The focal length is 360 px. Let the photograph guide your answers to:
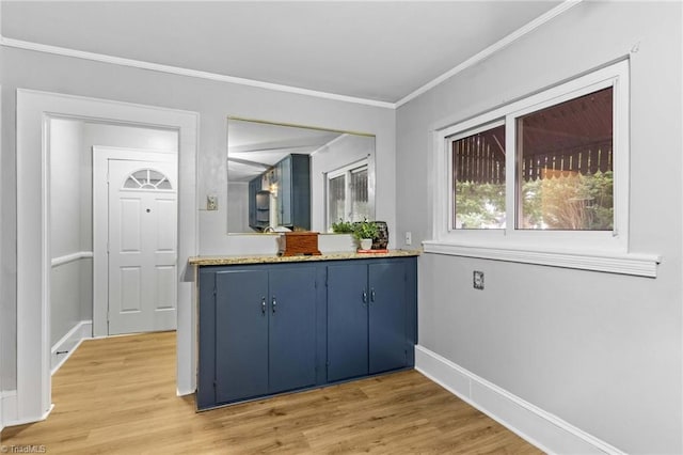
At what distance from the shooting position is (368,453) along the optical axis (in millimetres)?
1997

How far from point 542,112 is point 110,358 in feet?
13.3

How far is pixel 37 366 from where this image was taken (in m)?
2.35

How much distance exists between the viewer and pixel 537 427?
6.84 ft

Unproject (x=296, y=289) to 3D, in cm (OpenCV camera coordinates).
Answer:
(-34, 47, 270)

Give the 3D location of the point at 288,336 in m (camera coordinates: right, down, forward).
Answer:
(-0.39, 0.81, 2.68)

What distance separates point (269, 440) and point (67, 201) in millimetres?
2996

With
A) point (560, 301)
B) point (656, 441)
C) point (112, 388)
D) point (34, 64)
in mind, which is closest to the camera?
point (656, 441)

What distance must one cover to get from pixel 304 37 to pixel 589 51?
5.17 ft

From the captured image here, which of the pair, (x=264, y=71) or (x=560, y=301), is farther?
(x=264, y=71)

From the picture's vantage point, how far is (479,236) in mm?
2672

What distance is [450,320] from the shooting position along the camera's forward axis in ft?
9.28

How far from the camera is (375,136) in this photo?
340 cm

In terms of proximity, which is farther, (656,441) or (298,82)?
(298,82)

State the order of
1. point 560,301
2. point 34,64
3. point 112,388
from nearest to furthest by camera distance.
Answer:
point 560,301, point 34,64, point 112,388

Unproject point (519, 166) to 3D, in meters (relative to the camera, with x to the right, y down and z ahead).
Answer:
(1.17, -0.40, 2.39)

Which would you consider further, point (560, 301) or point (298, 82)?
point (298, 82)

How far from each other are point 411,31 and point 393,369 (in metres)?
2.54

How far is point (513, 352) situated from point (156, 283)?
12.2 feet

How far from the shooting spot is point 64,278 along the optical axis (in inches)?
133

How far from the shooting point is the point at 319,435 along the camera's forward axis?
217cm

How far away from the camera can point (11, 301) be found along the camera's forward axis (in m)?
2.30

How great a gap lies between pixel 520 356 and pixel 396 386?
100cm
